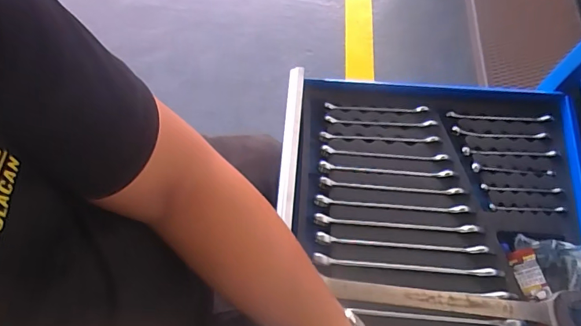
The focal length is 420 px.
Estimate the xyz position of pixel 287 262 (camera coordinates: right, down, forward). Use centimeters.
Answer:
(-0.2, 9.4, 40.0)

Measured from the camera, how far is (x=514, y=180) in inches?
22.44

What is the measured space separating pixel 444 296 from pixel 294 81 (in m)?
0.340

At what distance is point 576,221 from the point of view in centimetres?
54.1

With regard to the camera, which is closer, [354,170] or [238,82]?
[354,170]

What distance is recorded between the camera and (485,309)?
49.7cm

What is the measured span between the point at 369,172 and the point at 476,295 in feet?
0.669

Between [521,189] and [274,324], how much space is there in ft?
1.269

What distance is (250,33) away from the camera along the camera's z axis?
1733mm

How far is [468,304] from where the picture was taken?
1.635ft

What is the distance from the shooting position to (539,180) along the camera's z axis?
0.568 meters

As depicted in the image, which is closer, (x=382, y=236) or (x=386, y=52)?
(x=382, y=236)

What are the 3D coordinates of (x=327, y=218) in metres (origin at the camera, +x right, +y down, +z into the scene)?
(0.050, 0.075, 0.563)

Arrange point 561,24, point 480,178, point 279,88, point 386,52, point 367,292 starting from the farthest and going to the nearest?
point 386,52
point 279,88
point 561,24
point 480,178
point 367,292

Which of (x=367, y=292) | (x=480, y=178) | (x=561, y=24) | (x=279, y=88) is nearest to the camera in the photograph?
(x=367, y=292)

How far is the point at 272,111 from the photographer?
1637 millimetres

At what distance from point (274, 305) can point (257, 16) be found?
1549mm

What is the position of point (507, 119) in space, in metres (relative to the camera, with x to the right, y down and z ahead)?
(0.315, -0.064, 0.601)

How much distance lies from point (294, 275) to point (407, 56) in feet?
5.280

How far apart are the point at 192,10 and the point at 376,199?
152.6 centimetres

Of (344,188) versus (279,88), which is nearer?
(344,188)

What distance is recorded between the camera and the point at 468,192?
22.27 inches

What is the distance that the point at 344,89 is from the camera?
633 mm
